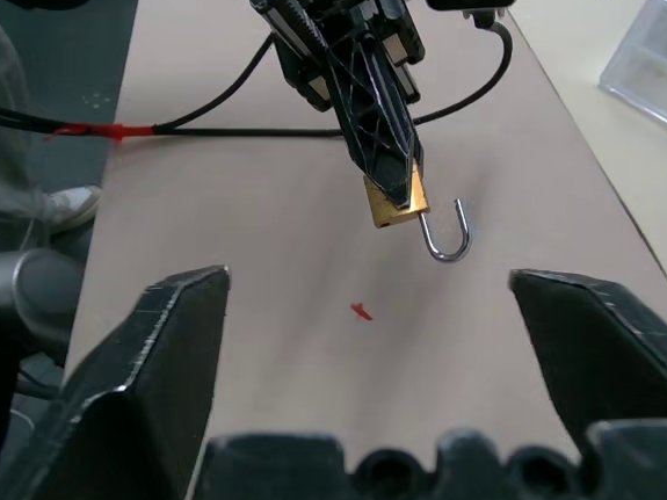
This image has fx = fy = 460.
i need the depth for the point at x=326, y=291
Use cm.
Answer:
Approximately 28.6 centimeters
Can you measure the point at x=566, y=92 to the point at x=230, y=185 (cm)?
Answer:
Approximately 31.8 centimeters
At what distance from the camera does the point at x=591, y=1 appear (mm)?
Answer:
Approximately 512 millimeters
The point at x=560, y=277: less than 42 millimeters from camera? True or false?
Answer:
False
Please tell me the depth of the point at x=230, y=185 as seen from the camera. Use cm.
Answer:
Approximately 32.9 centimeters
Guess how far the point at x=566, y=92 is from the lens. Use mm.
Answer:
Approximately 417 millimeters
